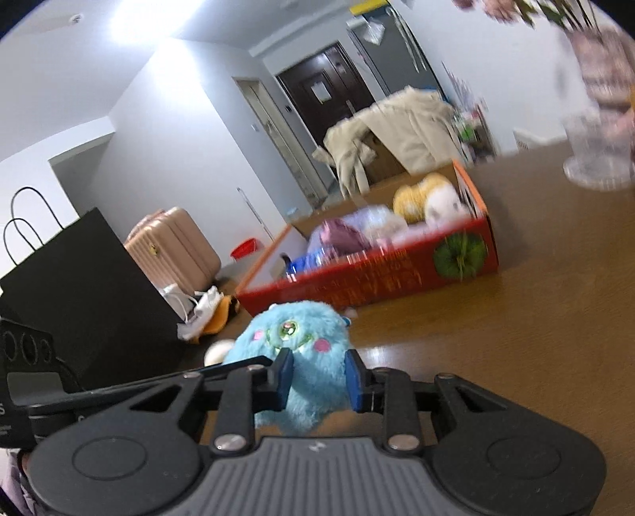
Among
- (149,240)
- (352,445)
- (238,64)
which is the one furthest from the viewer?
(238,64)

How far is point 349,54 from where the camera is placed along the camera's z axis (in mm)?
3361

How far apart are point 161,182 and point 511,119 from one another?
3326 millimetres

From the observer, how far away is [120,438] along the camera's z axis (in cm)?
4.7

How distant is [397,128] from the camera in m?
0.947

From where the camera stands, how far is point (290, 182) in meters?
3.301

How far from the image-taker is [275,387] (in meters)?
0.097

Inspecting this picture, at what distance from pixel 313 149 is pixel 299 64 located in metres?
1.450

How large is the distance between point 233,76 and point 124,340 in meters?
3.639

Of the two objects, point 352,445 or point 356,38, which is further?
point 356,38

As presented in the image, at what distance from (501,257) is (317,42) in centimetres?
473.9

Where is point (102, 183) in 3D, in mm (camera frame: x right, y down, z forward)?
(-2916, -1385, 3013)

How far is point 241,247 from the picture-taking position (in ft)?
10.108

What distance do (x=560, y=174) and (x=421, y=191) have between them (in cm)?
25.1

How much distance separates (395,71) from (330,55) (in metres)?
1.970

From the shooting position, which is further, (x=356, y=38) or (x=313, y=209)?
(x=313, y=209)

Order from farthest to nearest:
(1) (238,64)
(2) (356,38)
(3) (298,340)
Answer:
(1) (238,64), (2) (356,38), (3) (298,340)

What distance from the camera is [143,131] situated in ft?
8.295

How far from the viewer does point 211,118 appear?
2376 millimetres

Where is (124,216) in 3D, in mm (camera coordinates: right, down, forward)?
(-2637, -947, 3276)

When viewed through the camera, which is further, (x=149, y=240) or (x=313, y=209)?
(x=313, y=209)

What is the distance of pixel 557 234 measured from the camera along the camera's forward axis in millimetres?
250

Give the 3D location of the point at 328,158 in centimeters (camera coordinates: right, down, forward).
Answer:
(3.7, -52.5, 113.5)
